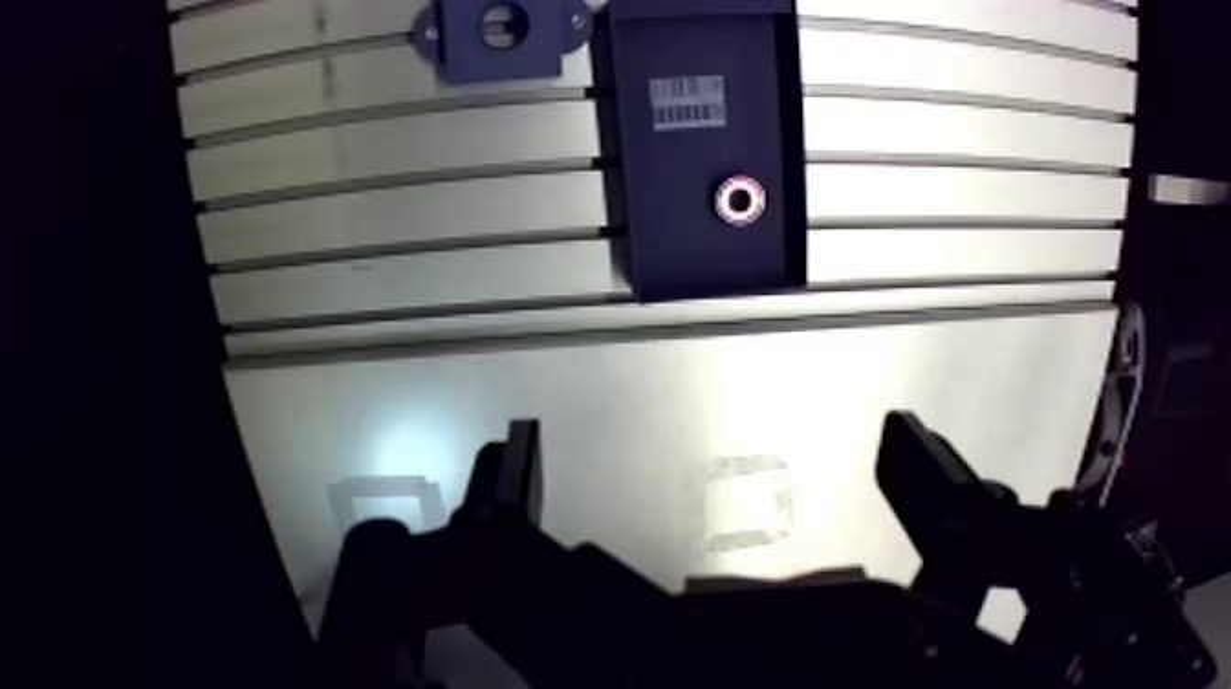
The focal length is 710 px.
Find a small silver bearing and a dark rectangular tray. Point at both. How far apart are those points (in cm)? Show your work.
Small silver bearing: at (740, 200), depth ~ 48.2 cm
Dark rectangular tray: at (706, 248), depth ~ 49.6 cm
Gap in the image plane ~ 4.0 cm
Depth gap = 49.6 - 48.2 = 1.4 cm
Total distance = sqrt(gap in the image plane**2 + depth gap**2) = sqrt(4.0**2 + 1.4**2) = 4.2 cm
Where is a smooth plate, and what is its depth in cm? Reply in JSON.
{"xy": [548, 394], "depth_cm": 53.3}
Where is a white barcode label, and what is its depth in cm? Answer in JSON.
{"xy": [687, 103], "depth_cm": 45.5}
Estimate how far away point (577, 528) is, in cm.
58.4
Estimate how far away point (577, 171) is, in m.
0.479
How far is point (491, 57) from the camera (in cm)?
41.9
